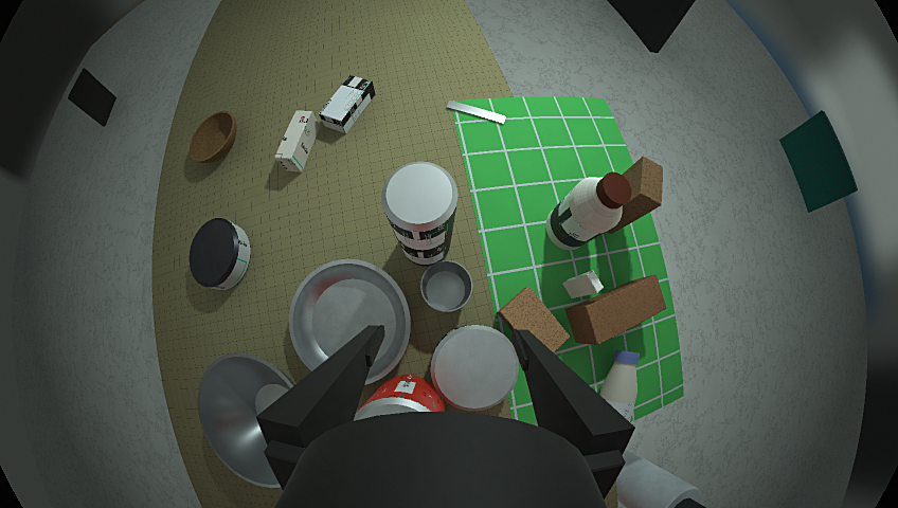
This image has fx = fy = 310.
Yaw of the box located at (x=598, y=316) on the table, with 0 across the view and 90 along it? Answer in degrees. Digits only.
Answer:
18
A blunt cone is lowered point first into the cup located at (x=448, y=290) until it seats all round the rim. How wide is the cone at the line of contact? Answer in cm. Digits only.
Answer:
4.6
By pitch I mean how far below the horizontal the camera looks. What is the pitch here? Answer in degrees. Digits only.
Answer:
77
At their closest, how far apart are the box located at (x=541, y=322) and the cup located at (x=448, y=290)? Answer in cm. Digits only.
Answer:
3.6
